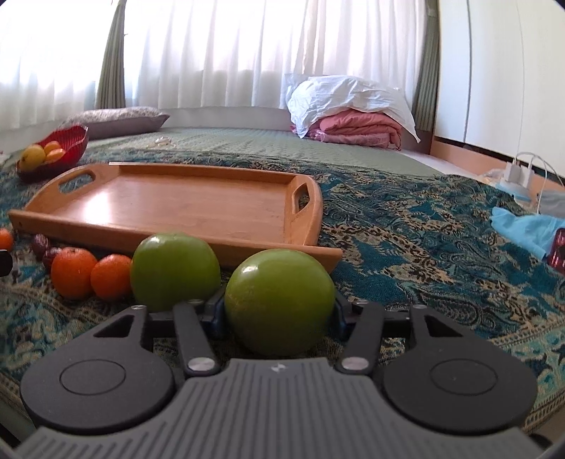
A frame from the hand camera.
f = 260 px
1. Camera distance of the spot at (263, 435)? Measure in centimetres.
3.6
2. Please give distance of the spot at (188, 438) from the spot at (118, 138). Measure in centimetres.
142.7
3. Where along the depth axis is the spot at (188, 438), counting from the camera? Measure in centimetres.
3.3
4. what is distance of the spot at (125, 171) to the camera
Measure in centimetres.
41.6
5. Give the depth of the spot at (273, 345) relative to the camera. Measure in centimetres.
10.3
6. Is the spot at (401, 178) more distant from the camera than 110 cm? Write 1 for yes and 0 for no.
0
7. Now determine: the spot at (141, 166) or the spot at (118, 138), which is farther from the camera?
spot at (118, 138)
